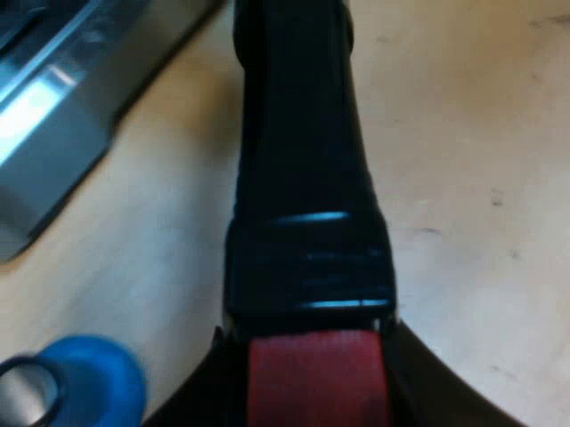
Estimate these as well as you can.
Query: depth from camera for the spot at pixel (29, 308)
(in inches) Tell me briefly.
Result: From the lens, the spot at pixel (29, 308) is about 9.3 inches away.
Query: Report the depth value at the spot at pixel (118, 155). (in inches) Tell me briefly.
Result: The distance between the lens and the spot at pixel (118, 155) is 10.3 inches.
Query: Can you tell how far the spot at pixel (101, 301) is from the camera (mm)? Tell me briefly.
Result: The spot at pixel (101, 301) is at a depth of 239 millimeters.
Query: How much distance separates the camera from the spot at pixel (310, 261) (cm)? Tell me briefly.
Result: The z-distance from the camera to the spot at pixel (310, 261) is 7.9 centimeters.
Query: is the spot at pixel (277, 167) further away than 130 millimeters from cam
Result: No
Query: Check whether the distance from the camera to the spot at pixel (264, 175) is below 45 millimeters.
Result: No
